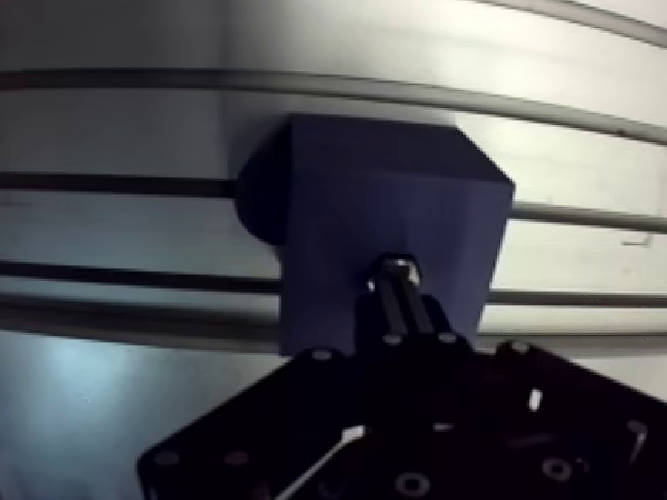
Tell me how far into the scene the blue block at 388,197 sits, measured from the camera. (in cm) Number only.
17.5
between the surface at 399,168 and the surface at 200,160 which is further from camera
surface at 200,160
Judging from the image, how far is the blue block at 388,197 from the surface at 144,408, in cm? Number only.
19.5
Could you work out the distance between the surface at 262,69 and the surface at 233,53, in cm? Number only.
1.4
Please tell me the depth of the surface at 144,408 as seen from the camera. (in cm) Number only.
28.5
What distance separates the surface at 612,200 from the camera, in cm? Number only.
25.8
Depth reading at the surface at 262,69, in cm? Number only.
21.7
